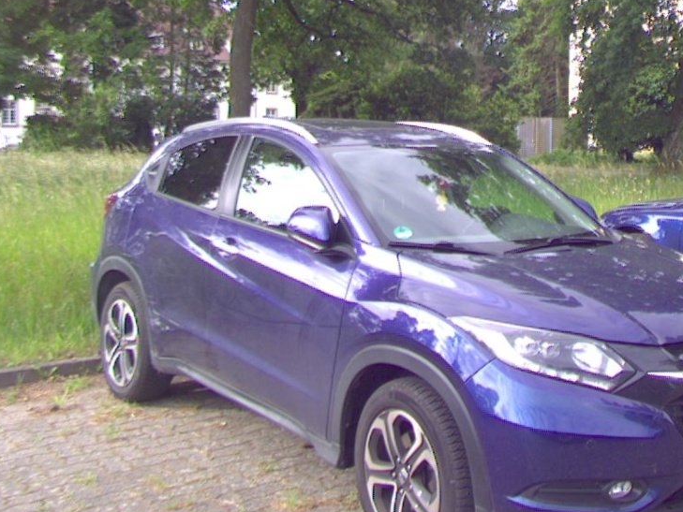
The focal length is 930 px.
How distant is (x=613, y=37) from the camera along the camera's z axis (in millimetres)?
21905

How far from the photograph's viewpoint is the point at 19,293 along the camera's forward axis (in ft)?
22.6

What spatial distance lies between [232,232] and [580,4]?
23.8 m

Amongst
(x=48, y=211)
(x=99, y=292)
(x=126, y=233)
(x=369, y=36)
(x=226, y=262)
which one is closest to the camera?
(x=226, y=262)

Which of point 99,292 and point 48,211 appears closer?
point 99,292

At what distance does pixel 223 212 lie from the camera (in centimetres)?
475

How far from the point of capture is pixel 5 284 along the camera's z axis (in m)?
6.85

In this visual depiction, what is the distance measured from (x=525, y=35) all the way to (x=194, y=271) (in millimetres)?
66776

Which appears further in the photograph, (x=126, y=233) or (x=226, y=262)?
(x=126, y=233)

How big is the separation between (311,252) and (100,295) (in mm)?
2314

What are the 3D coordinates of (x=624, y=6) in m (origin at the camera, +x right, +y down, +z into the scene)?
(7.04, -5.97, 21.98)

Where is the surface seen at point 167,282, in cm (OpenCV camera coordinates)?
(-88, 12, 509)

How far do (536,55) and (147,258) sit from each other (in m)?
63.6

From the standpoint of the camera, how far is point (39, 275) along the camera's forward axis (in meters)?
6.92

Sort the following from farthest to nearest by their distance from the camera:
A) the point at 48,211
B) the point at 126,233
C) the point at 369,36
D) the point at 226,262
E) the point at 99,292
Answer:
the point at 369,36, the point at 48,211, the point at 99,292, the point at 126,233, the point at 226,262

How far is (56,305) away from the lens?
687 cm

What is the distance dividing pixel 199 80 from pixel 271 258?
41441mm

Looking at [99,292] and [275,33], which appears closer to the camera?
[99,292]

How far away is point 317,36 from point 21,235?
2381 cm

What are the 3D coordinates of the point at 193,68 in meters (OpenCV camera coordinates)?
(-6.81, -8.49, 44.34)

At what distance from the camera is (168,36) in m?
46.3

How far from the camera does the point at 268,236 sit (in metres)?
4.29

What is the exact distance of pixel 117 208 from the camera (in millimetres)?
5724
